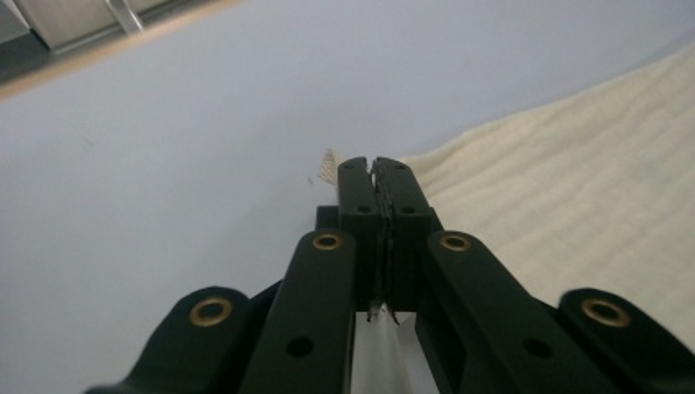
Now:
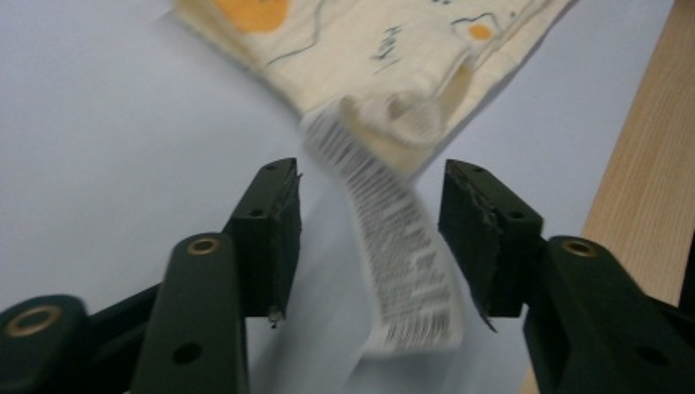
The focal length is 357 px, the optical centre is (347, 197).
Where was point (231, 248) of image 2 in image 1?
on the gripper
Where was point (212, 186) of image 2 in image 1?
out of view
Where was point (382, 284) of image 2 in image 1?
out of view
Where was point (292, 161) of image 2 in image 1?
on the gripper
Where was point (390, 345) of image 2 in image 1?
out of view
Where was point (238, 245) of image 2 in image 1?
on the gripper
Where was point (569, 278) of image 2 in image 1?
on the gripper
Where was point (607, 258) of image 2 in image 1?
on the gripper
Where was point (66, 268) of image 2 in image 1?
out of view
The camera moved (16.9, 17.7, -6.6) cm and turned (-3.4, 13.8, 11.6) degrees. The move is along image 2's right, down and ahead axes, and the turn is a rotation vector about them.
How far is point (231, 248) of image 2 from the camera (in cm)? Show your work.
In image 1: it moves with the camera, so can't triangulate
Depth by eye ≈ 7.2 cm
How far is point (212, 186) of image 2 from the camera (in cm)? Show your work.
In image 1: out of view, so can't triangulate
Depth by eye ≈ 12.6 cm
